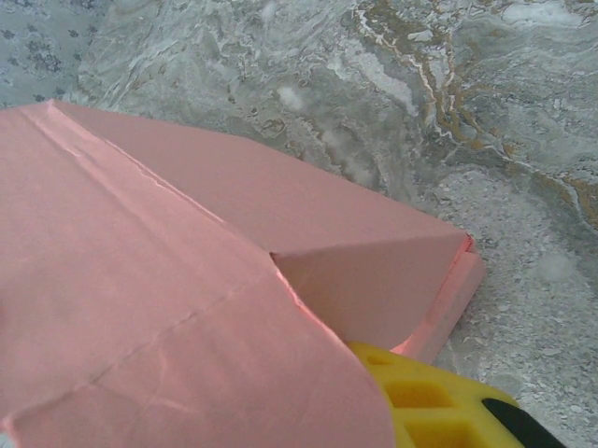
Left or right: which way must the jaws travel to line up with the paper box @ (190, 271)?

left

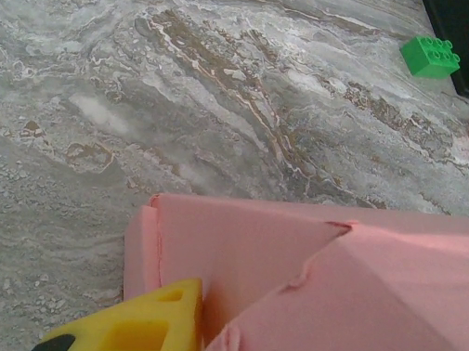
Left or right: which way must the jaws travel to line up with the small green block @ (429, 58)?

right

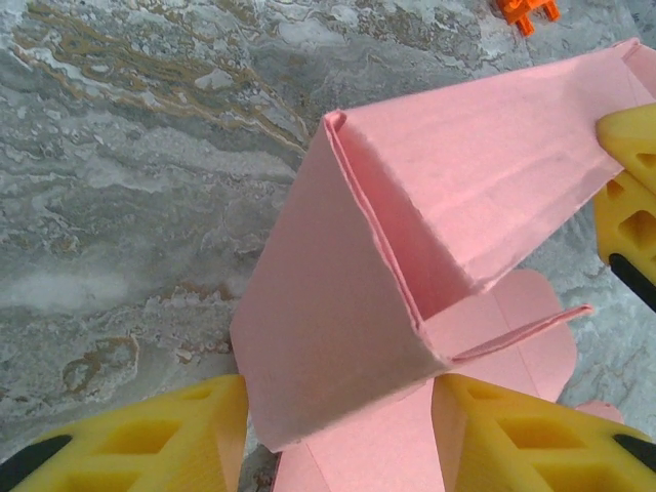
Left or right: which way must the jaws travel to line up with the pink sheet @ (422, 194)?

right

